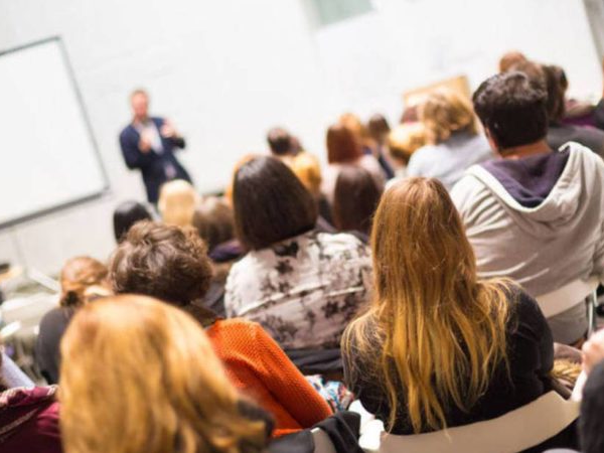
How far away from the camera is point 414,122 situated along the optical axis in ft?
19.2

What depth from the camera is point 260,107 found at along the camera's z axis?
8755 millimetres

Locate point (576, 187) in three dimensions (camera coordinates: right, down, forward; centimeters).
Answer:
(90, -13, 301)

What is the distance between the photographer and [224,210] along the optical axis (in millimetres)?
4040

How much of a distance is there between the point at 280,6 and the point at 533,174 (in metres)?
5.95

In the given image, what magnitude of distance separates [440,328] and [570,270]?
3.92 feet

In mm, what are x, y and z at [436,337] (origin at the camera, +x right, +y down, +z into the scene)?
(302, 250, 2069)

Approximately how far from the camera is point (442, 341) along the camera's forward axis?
6.77ft

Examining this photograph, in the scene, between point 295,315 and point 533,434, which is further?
point 295,315

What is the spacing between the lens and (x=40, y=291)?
282 inches

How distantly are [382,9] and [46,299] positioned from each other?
12.5ft

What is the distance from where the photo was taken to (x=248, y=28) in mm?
8621

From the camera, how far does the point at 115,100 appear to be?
8633 mm

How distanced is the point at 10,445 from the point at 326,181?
11.1 feet

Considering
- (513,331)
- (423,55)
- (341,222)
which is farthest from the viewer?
(423,55)

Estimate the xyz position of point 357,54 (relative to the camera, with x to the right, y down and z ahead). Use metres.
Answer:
(0.49, -1.52, 8.14)

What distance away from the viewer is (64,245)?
28.2 ft

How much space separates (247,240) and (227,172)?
5.72m

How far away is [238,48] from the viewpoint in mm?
8636

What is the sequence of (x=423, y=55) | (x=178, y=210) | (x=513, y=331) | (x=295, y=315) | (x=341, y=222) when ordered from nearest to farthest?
(x=513, y=331) → (x=295, y=315) → (x=341, y=222) → (x=178, y=210) → (x=423, y=55)

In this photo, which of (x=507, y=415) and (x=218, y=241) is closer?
(x=507, y=415)

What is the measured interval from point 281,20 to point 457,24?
1881 mm

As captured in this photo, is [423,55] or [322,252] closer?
[322,252]
